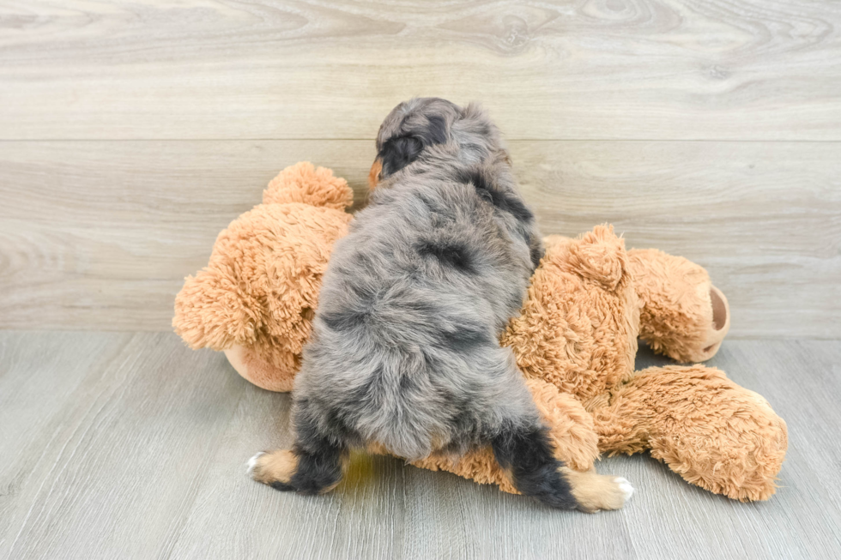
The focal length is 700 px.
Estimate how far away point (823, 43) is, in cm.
56.8
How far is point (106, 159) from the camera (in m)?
0.623
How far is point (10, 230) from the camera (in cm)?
65.5
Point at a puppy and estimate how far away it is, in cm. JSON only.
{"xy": [427, 321], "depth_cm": 44.3}
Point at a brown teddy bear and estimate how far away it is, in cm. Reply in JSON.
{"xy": [541, 338], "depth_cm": 51.0}
